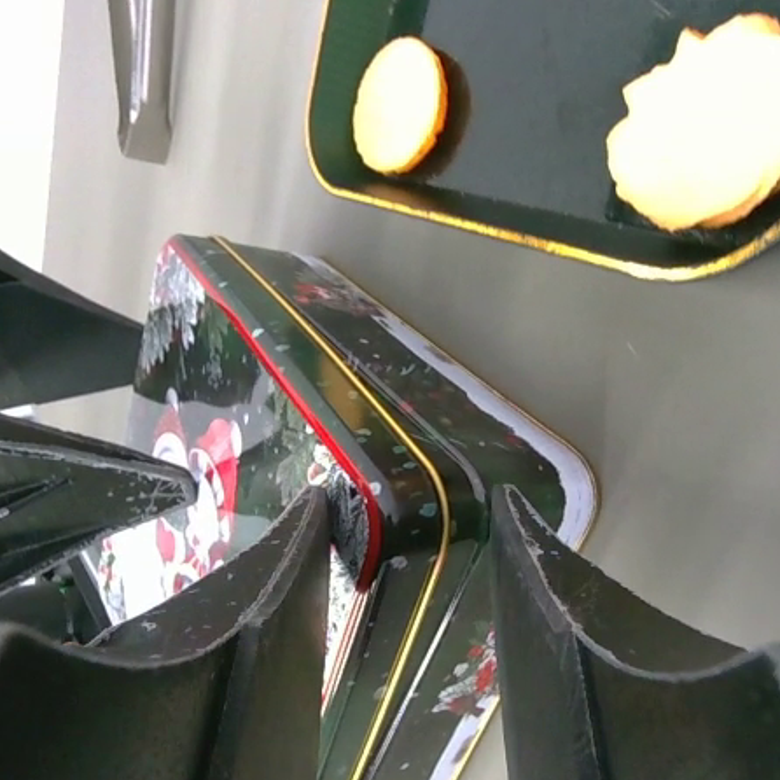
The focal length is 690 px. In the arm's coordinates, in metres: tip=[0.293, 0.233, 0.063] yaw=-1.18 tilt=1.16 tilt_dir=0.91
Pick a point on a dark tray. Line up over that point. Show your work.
Dark tray: pixel (541, 58)
Where the gripper would land: (569, 492)
Gap right in the picture: about -0.002 m
Gap up in the picture: about 0.119 m
Picture right, in the arm's axes = (cos(yaw), sin(yaw)) = (cos(-1.18), sin(-1.18)) = (0.381, -0.925)
Picture up, in the arm's axes = (-sin(yaw), cos(yaw)) = (0.925, 0.381)
Move = gap right * picture right + gap up * picture up = -0.002 * (0.381, -0.925) + 0.119 * (0.925, 0.381) = (0.109, 0.047) m
Goal = tip + move = (0.293, 0.233) + (0.109, 0.047) = (0.402, 0.280) m
Distance to move = sqrt(0.109^2 + 0.047^2) = 0.119 m
Lined up before moving (within 0.02 m)? 0.119 >= 0.02, so no
